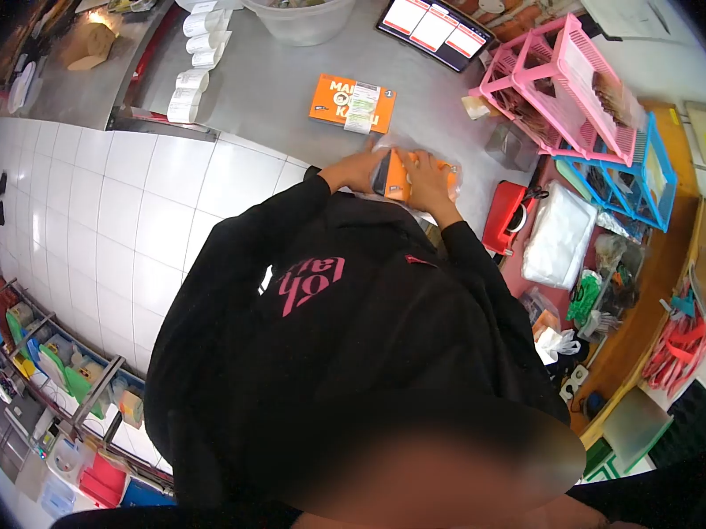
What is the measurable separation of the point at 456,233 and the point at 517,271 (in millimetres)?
412

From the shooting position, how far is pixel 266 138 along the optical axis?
0.562 meters

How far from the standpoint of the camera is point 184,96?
1.448ft

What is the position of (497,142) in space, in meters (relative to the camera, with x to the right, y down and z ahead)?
(0.400, -0.341, 0.622)

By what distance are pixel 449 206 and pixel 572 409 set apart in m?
1.136

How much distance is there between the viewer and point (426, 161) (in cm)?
52.8

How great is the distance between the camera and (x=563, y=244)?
0.683m

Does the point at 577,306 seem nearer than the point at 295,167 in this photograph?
Yes

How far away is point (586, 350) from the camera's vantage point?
849mm

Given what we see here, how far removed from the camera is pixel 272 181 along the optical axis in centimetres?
134.6

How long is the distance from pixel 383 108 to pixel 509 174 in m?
0.407

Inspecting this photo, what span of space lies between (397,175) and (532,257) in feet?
1.611

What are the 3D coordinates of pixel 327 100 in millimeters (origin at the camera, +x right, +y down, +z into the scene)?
(-53, -351, 504)

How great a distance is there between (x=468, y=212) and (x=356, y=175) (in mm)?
375

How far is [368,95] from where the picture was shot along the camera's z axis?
0.504 m

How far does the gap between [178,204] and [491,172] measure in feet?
5.007

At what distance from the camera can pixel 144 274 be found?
57.08 inches

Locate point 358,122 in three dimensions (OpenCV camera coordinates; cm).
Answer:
(1.3, -30.8, 53.1)

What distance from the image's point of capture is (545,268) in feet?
2.294
